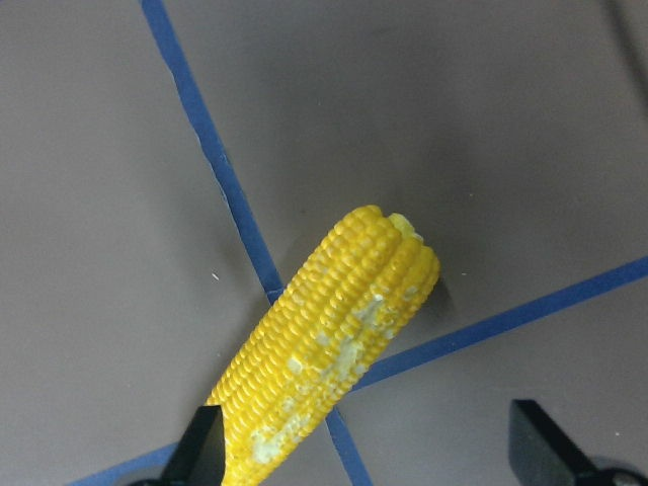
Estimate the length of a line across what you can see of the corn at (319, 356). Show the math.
Actual size ≈ 4.8 cm
Edges: (267, 312), (352, 384)
Size in the image = √((352 - 267)² + (384 - 312)²) = 111 px
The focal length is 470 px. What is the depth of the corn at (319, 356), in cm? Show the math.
Distance = focal length · actual size / size in the image = 470 · 4.8 / 111 = 20.3 cm
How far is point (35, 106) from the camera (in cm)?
22.7
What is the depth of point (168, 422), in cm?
24.8
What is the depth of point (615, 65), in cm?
21.9
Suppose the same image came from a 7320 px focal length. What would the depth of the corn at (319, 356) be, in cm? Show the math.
Distance = focal length · actual size / size in the image = 7320 · 4.8 / 111 = 316.5 cm
